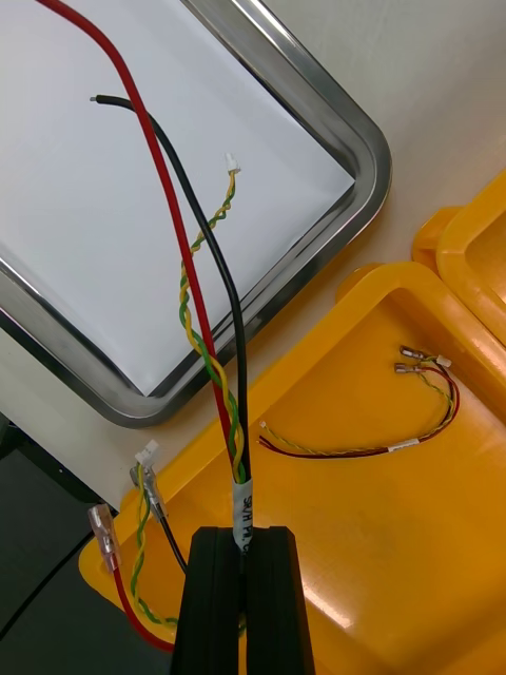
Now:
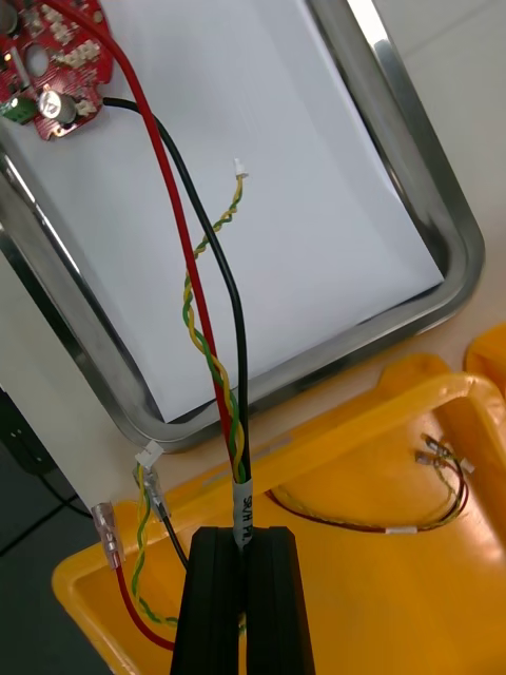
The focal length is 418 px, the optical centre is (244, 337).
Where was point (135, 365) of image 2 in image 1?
[104, 354]
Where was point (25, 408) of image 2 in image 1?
[23, 423]
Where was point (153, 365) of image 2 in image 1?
[120, 349]
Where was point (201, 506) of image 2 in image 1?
[187, 463]
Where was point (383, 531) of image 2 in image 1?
[386, 450]
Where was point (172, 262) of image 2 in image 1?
[106, 247]
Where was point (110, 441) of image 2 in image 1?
[106, 432]
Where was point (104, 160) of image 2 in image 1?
[17, 171]
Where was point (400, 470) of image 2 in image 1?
[384, 386]
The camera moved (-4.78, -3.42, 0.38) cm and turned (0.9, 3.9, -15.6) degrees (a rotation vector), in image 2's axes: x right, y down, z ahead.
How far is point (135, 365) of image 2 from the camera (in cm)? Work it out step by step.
In image 1: (104, 354)
Lens distortion: small
With the camera's turn undone = (104, 354) rotated by (-0.9, -3.9, 15.6) degrees = (72, 318)
Disparity in x = 72 − 135 = -63 px
Pixels from centre = 72 − 244 = -172 px
Depth = (focal length × move right − pixels from centre × move ahead) / disparity = (418 × (-4.78) − (-172) × 0.38) / (-63) = (-1998.04 − (-65.36)) / (-63) = -1932.68 / (-63) = 30.7 cm
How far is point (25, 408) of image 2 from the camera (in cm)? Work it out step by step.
In image 1: (23, 423)
Lens distortion: small
With the camera's turn undone = (23, 423) rotated by (-0.9, -3.9, 15.6) degrees = (-32, 364)
Disparity in x = -32 − 25 = -57 px
Pixels from centre = -32 − 244 = -276 px
Depth = (focal length × move right − pixels from centre × move ahead) / disparity = (418 × (-4.78) − (-276) × 0.38) / (-57) = (-1998.04 − (-104.88)) / (-57) = -1893.16 / (-57) = 33.2 cm
